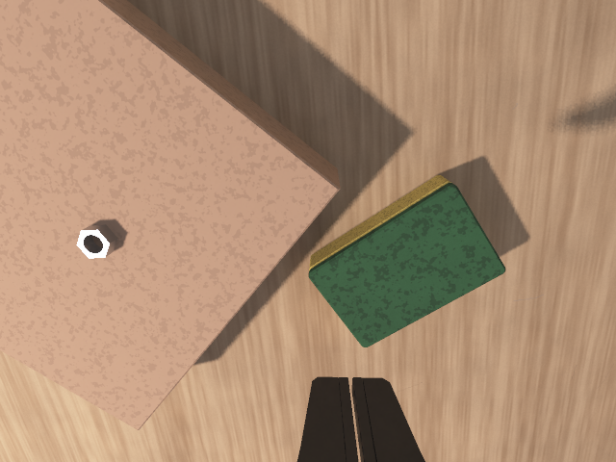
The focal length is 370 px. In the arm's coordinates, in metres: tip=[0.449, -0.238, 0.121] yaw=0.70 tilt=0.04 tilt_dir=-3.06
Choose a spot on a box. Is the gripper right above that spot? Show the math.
Box: at (141, 177)
Where the gripper would land: (336, 219)
Offset right in the picture ≈ -0.084 m
Offset up in the picture ≈ 0.031 m
Picture right, in the arm's axes = (cos(yaw), sin(yaw)) = (cos(0.70), sin(0.70)) = (0.765, 0.644)
Picture up, in the arm's axes = (-sin(yaw), cos(yaw)) = (-0.644, 0.765)
Move = offset right * picture right + offset up * picture up = -0.084 * (0.765, 0.644) + 0.031 * (-0.644, 0.765) = (-0.084, -0.030) m
New position = tip + move = (0.449, -0.238) + (-0.084, -0.030) = (0.365, -0.268) m
Distance to move = sqrt((-0.084)^2 + (-0.030)^2) = 0.089 m
Lined up (within 0.02 m)? 0.089 >= 0.02, so no
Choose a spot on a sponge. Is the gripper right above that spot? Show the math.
Sponge: at (405, 262)
Where the gripper would land: (336, 219)
Offset right in the picture ≈ 0.035 m
Offset up in the picture ≈ -0.013 m
Picture right, in the arm's axes = (cos(yaw), sin(yaw)) = (cos(0.70), sin(0.70)) = (0.765, 0.644)
Picture up, in the arm's axes = (-sin(yaw), cos(yaw)) = (-0.644, 0.765)
Move = offset right * picture right + offset up * picture up = 0.035 * (0.765, 0.644) + (-0.013) * (-0.644, 0.765) = (0.035, 0.013) m
New position = tip + move = (0.449, -0.238) + (0.035, 0.013) = (0.484, -0.225) m
Distance to move = sqrt(0.035^2 + 0.013^2) = 0.037 m
Lined up (within 0.02 m)? 0.037 >= 0.02, so no
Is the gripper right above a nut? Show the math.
Nut: at (91, 245)
Where the gripper would land: (336, 219)
Offset right in the picture ≈ -0.109 m
Offset up in the picture ≈ 0.001 m
Picture right, in the arm's axes = (cos(yaw), sin(yaw)) = (cos(0.70), sin(0.70)) = (0.765, 0.644)
Picture up, in the arm's axes = (-sin(yaw), cos(yaw)) = (-0.644, 0.765)
Move = offset right * picture right + offset up * picture up = -0.109 * (0.765, 0.644) + 0.001 * (-0.644, 0.765) = (-0.084, -0.069) m
New position = tip + move = (0.449, -0.238) + (-0.084, -0.069) = (0.365, -0.307) m
Distance to move = sqrt((-0.084)^2 + (-0.069)^2) = 0.109 m
Lined up (within 0.02 m)? 0.109 >= 0.02, so no
